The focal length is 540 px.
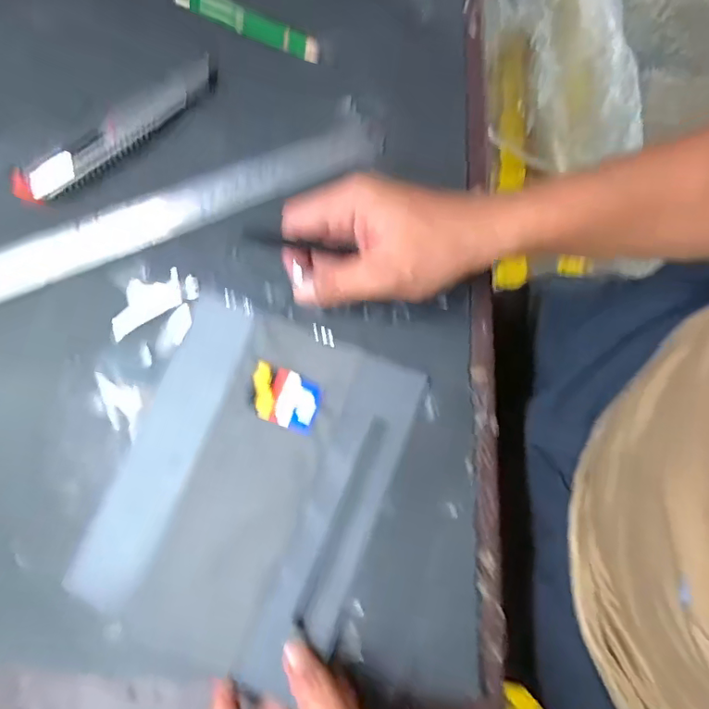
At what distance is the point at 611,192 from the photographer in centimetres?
32.3

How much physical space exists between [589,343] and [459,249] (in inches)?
7.38

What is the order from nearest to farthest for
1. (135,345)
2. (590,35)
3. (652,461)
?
1. (652,461)
2. (135,345)
3. (590,35)

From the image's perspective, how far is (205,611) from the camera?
0.349 m

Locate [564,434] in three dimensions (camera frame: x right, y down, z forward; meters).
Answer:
(0.165, 0.063, 0.433)

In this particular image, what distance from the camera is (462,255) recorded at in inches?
12.87

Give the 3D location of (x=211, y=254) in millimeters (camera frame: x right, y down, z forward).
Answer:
(-106, -75, 399)

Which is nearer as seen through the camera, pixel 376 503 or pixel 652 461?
pixel 652 461

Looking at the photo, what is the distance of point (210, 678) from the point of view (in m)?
0.339

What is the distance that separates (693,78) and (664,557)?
1451 millimetres

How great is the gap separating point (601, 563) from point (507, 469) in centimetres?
9.0

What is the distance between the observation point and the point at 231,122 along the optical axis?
41.9 cm

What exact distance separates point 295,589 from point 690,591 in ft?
0.714

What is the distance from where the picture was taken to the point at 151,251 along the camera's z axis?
0.404 metres

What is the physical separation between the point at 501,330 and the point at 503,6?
3.236 feet

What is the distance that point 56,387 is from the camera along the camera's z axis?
0.394m

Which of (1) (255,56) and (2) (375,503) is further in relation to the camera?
(1) (255,56)

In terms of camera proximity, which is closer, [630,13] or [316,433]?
[316,433]

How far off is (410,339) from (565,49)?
1108 millimetres

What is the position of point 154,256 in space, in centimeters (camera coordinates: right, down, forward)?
(-15.0, -7.3, 40.2)

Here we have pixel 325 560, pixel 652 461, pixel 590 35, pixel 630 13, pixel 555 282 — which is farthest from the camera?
pixel 630 13

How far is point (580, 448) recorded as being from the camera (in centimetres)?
43.0

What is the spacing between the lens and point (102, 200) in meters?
0.419
